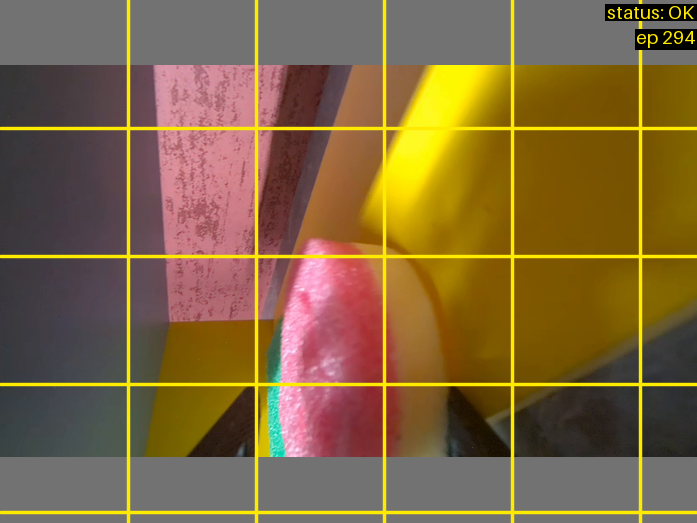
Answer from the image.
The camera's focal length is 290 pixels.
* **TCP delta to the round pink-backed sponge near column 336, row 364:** left by 0.1 centimeters / up by 1.4 centimeters / forward by 0.1 centimeters
